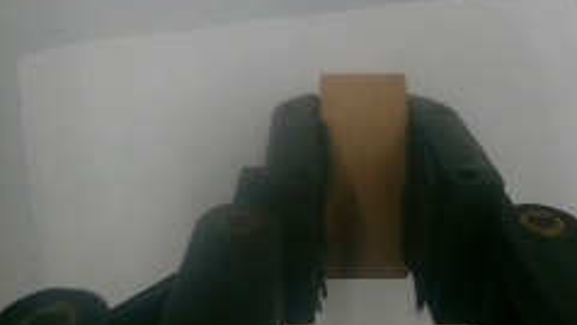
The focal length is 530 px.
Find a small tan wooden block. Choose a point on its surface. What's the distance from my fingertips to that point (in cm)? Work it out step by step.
Where the fingertips would meet: pixel (358, 156), depth ≈ 11.2 cm
Small tan wooden block: pixel (362, 98), depth ≈ 9.8 cm
Forward = object depth - fingertip depth = 9.8 - 11.2 = -1.4 cm
Right of the fingertips ≈ 0.0 cm
Down from the fingertips ≈ -1.2 cm
Straight-line distance = sqrt(forward^2 + right^2 + down^2) = sqrt((-1.4)^2 + 0.0^2 + (-1.2)^2) = 1.8 cm
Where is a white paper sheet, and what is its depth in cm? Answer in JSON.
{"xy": [149, 107], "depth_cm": 13.3}
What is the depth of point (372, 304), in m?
0.128
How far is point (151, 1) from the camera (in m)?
0.139
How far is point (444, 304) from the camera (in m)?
0.081
